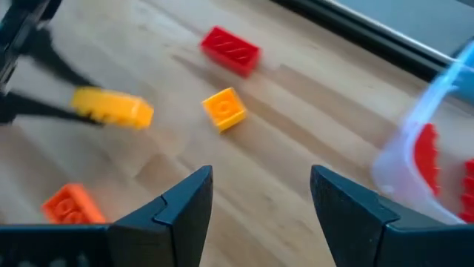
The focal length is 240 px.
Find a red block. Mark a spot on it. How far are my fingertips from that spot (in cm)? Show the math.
Where the fingertips would meet: pixel (265, 175), depth ≈ 10.9 cm
Red block: pixel (231, 51), depth ≈ 26.7 cm
Forward = object depth − fingertip depth = 26.7 − 10.9 = 15.8 cm
Right of the fingertips ≈ -2.2 cm
Down from the fingertips ≈ -11.1 cm
Distance = √(forward² + right² + down²) = √(15.8² + (-2.2)² + (-11.1)²) = 19.4 cm
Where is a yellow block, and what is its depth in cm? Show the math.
Pixel: (115, 107)
Edge pixels: (109, 122), (115, 91)
Size in pixels = √((115 − 109)² + (122 − 91)²) = 32 px
Physical size ≈ 3.2 cm
Distance from the camera = focal length × physical size / size in pixels = 240 × 3.2 / 32 = 24.0 cm
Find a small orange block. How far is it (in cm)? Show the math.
Pixel: (223, 104)
Edge pixels: (216, 94), (234, 124)
Size in pixels = √((234 − 216)² + (124 − 94)²) = 35 px
Physical size ≈ 3.6 cm
Distance from the camera = focal length × physical size / size in pixels = 240 × 3.6 / 35 = 24.7 cm
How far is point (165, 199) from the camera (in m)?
0.071
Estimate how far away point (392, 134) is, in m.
0.248
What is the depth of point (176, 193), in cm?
7.6
